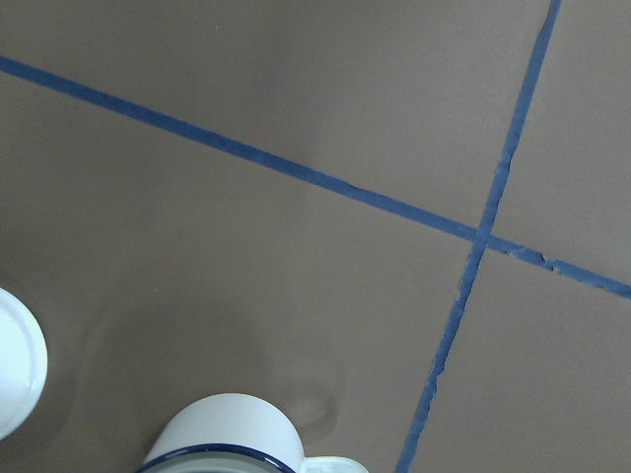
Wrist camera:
The distance between the lens and pixel [90, 225] is 30 centimeters.
The distance between the lens and pixel [195, 69] is 30 centimeters.
The distance between the lens and pixel [514, 361] is 32 centimeters.
The distance between the lens and pixel [57, 121] is 30 centimeters.
The distance between the lens and pixel [521, 423] is 32 centimeters.
